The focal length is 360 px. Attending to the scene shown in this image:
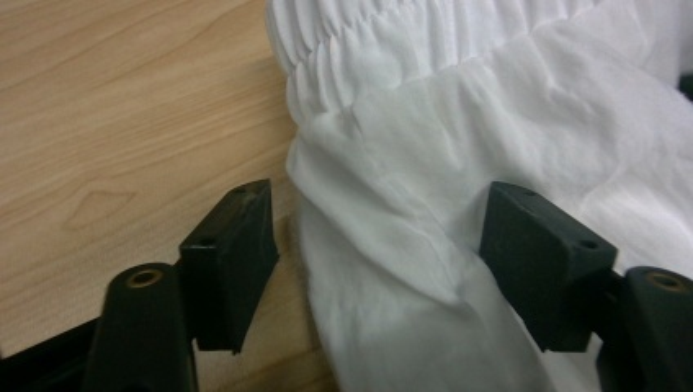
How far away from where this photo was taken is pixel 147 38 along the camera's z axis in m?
0.147

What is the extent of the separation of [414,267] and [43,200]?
0.119 metres

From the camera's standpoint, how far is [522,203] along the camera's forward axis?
85 millimetres

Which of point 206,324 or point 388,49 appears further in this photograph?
point 388,49

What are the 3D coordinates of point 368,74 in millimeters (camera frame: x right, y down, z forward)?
(7, -39, 114)

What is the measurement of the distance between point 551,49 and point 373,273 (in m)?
0.100

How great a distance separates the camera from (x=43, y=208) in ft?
0.370

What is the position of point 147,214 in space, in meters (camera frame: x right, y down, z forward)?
(-0.063, 0.006, 0.112)

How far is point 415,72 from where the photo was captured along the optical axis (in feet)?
0.393

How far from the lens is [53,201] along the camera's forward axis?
0.114 m

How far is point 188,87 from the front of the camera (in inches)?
5.34

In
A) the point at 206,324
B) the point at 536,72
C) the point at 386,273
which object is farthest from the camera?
the point at 536,72

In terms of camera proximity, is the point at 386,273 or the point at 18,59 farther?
the point at 18,59

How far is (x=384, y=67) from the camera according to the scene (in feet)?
0.380

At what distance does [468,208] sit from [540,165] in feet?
0.080

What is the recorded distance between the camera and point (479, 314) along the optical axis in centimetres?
8.6

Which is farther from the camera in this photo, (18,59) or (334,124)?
(18,59)

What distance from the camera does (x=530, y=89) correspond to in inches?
4.62

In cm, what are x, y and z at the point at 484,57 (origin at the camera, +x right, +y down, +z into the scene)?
(4.8, -4.9, 12.4)

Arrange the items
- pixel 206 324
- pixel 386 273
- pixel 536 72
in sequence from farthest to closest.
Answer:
pixel 536 72, pixel 386 273, pixel 206 324

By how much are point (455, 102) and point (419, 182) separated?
0.105 feet

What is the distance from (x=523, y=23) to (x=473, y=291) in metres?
0.099

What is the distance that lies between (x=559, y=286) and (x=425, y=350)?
0.033 m
